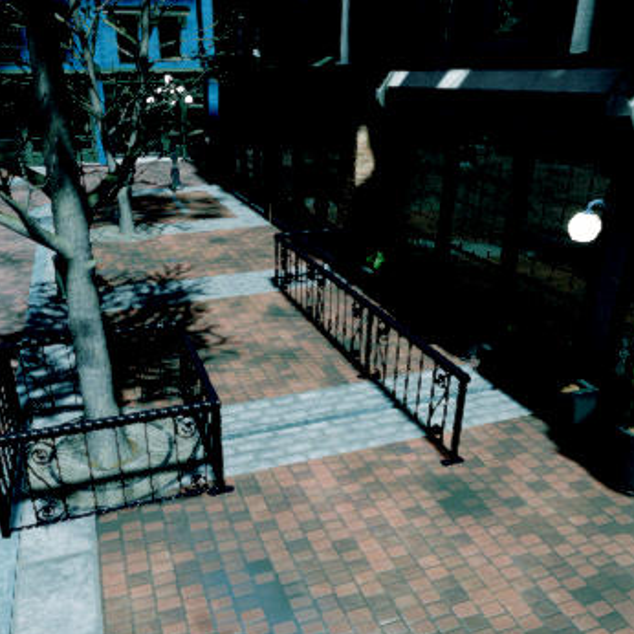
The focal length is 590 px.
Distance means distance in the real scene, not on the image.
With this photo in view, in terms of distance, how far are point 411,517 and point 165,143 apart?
85.5 ft

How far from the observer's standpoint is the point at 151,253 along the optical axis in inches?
523

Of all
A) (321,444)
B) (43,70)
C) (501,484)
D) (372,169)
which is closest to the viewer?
(43,70)

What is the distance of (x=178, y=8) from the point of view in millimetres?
25400

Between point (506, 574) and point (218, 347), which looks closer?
point (506, 574)

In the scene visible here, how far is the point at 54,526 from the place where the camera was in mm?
5102

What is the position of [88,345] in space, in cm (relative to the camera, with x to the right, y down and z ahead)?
(-223, 28, 552)

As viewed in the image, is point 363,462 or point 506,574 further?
point 363,462

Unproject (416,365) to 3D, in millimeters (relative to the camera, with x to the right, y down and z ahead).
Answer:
(1364, 697, 8365)

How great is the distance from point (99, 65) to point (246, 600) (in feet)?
84.6

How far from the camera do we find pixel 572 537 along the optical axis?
5343 millimetres

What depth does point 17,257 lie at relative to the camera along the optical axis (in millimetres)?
13304

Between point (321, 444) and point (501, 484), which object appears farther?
point (321, 444)

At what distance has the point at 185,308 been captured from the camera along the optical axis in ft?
33.4

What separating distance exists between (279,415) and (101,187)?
3.28 m

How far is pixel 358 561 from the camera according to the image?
16.2 feet

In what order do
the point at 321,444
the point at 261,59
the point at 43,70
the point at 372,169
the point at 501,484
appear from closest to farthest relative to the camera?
the point at 43,70 < the point at 501,484 < the point at 321,444 < the point at 372,169 < the point at 261,59

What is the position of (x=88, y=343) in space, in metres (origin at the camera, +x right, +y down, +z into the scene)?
(-2.23, 0.27, 5.52)

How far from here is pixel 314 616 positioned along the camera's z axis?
4408 mm

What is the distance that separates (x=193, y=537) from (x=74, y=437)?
219cm

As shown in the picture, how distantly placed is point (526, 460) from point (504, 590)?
1.90 metres

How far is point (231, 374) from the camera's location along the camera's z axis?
796cm

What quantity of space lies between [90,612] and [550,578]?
367cm
